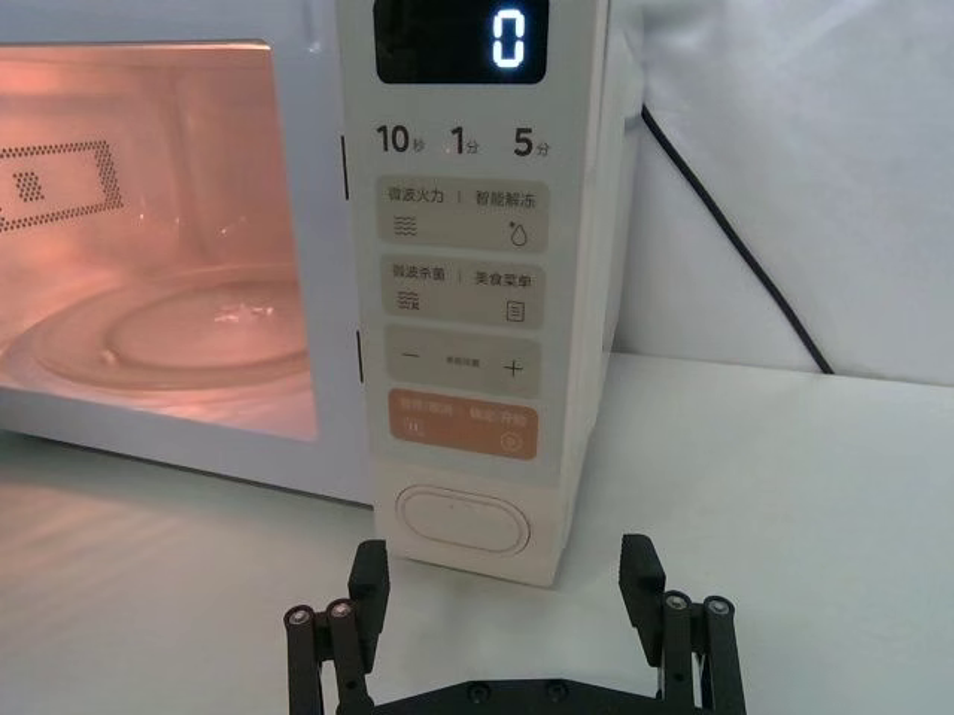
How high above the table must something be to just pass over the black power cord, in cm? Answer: 18.6
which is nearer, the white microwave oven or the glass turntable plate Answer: white microwave oven
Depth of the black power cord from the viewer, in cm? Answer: 43.8
